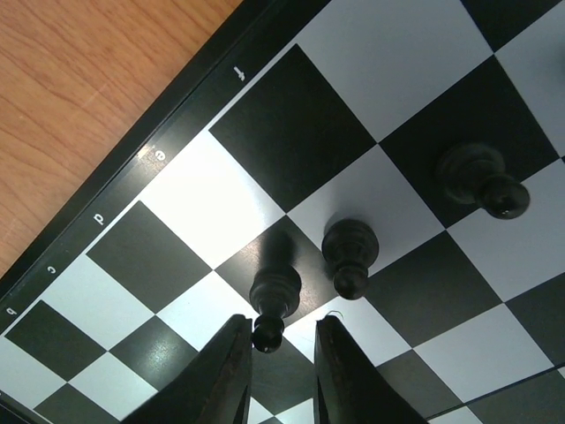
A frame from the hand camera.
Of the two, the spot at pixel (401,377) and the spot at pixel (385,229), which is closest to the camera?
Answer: The spot at pixel (385,229)
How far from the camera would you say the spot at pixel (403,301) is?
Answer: 10.6cm
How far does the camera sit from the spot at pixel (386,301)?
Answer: 10.7cm
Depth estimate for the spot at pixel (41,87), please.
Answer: 11.1cm
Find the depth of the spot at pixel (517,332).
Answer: 10.6cm
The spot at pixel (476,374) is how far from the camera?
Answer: 11.5cm
